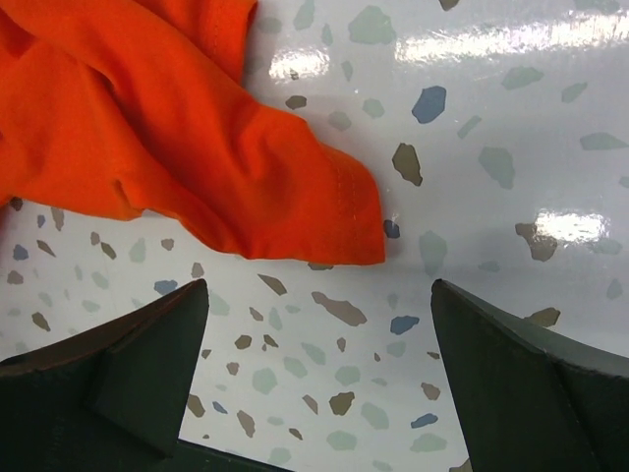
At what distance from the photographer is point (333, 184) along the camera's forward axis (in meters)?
0.17

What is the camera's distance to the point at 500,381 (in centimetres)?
9.2

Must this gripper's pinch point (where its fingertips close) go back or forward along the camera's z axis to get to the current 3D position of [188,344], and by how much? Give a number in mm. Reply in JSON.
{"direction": "back", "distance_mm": 23}

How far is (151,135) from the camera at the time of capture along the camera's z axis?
17.3 centimetres

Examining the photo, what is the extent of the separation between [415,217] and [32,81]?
207 millimetres

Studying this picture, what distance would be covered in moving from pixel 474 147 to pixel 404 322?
0.290ft

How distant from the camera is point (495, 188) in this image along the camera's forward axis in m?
0.16

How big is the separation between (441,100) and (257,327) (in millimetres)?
155

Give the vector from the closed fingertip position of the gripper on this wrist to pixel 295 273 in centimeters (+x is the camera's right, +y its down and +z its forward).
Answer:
(-1.3, -0.1, 5.8)

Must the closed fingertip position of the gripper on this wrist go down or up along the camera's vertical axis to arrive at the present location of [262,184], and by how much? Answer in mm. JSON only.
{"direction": "up", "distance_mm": 43}

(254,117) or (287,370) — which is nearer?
(254,117)

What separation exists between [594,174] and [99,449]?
17.8 cm

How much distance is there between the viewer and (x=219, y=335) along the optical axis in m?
0.24

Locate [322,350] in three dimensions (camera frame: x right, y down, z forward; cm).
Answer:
(0.0, 6.0, 21.5)

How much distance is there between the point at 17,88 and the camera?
0.665ft

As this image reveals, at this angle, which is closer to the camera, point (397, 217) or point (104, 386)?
point (104, 386)

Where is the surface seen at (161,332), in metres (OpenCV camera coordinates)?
(-0.044, 0.025, 0.106)

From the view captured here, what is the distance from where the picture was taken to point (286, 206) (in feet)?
0.58

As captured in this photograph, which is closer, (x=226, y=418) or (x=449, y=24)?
(x=449, y=24)

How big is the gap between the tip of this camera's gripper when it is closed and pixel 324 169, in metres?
0.05

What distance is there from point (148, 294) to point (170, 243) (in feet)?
0.15

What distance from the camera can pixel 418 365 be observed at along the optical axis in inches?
7.77

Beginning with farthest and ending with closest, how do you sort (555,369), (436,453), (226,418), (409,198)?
(226,418), (436,453), (409,198), (555,369)

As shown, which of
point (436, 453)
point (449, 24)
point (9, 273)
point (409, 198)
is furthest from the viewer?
point (9, 273)

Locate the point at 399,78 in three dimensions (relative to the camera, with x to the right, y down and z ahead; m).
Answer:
(0.032, -0.068, 0.161)

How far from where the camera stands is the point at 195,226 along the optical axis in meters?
0.17
